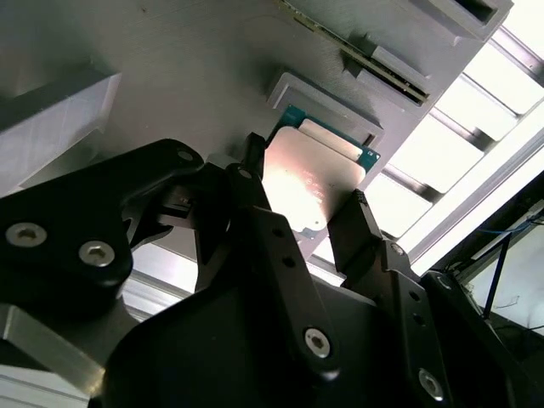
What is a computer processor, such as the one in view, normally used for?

It is normally used to carry out instructions and calculations in a computer.

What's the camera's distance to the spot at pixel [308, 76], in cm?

15.9 centimeters

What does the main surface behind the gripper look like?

It is a plain grey surface with raised grey holders on it.

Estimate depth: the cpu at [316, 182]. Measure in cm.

14.6 centimeters

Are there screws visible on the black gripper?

Yes, several metal screws are visible on the black gripper.

